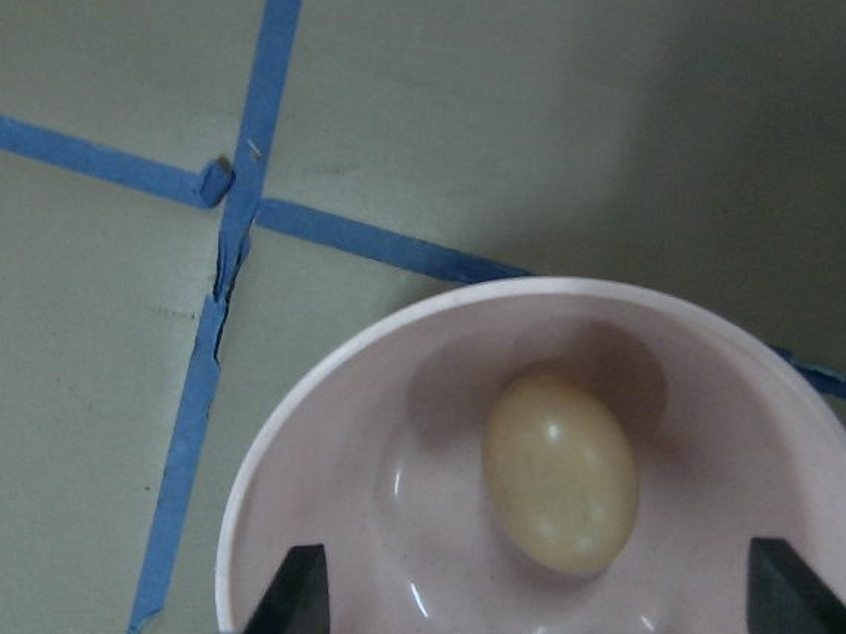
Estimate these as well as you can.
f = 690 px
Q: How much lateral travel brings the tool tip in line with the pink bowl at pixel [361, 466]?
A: 4.5 cm left
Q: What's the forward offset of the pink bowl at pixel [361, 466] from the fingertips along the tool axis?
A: 3.1 cm
